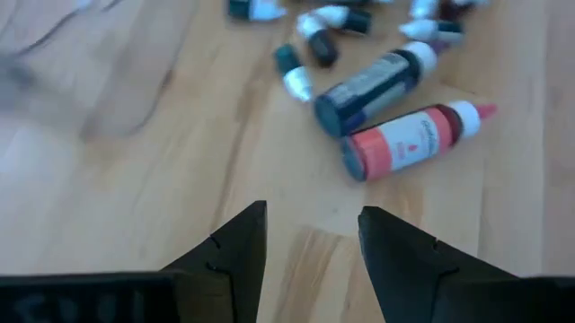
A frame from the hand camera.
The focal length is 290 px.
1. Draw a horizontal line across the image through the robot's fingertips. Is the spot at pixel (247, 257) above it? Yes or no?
No.
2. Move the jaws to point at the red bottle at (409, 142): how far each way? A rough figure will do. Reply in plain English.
Needs 7 cm to the right and 0 cm up to point at the red bottle at (409, 142).
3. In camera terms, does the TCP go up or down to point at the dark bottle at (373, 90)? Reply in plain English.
That's a move up.
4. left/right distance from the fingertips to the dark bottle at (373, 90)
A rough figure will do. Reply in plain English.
For the dark bottle at (373, 90): 5 cm to the right.
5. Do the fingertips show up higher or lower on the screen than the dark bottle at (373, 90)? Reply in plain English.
The fingertips are lower in the picture.
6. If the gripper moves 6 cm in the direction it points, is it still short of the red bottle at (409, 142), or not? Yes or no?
yes
